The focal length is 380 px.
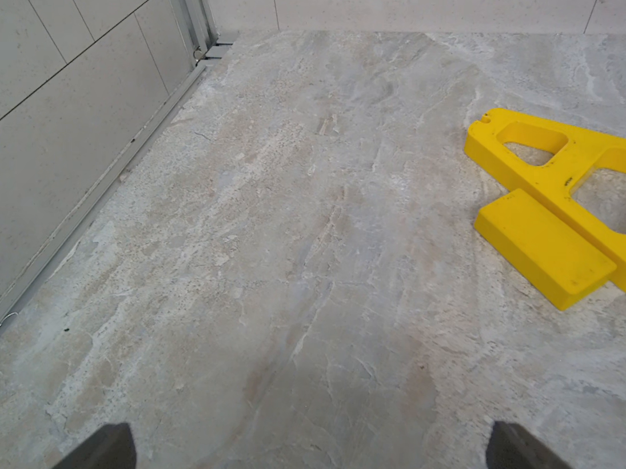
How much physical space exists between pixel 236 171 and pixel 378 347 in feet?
0.506

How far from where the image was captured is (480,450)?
0.152 m

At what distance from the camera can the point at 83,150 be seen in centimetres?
33.6

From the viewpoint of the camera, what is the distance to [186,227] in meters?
0.244

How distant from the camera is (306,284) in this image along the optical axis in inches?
8.13

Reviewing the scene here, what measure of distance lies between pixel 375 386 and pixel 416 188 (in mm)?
117

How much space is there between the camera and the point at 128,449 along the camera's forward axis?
0.091 m

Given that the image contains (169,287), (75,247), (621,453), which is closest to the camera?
(621,453)

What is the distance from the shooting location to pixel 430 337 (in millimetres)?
181

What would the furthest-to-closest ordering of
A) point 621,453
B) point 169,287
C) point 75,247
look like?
1. point 75,247
2. point 169,287
3. point 621,453

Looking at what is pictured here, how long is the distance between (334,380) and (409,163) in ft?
0.465

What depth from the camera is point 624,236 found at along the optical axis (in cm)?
18.2

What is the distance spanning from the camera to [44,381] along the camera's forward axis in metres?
0.193

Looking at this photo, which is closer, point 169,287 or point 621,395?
point 621,395

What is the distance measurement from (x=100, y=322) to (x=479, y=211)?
0.212m

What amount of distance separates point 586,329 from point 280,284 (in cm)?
14.6

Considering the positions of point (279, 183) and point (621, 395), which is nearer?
point (621, 395)

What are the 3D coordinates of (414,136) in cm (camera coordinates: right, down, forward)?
(7.2, -6.5, 26.8)

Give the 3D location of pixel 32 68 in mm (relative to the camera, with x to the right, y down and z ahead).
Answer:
(-211, -117, 284)

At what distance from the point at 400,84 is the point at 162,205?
0.676 feet

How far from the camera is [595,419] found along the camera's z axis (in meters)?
0.153

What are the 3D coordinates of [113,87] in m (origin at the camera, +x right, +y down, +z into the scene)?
(-0.188, -0.130, 0.356)

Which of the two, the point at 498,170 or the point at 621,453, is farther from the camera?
the point at 498,170
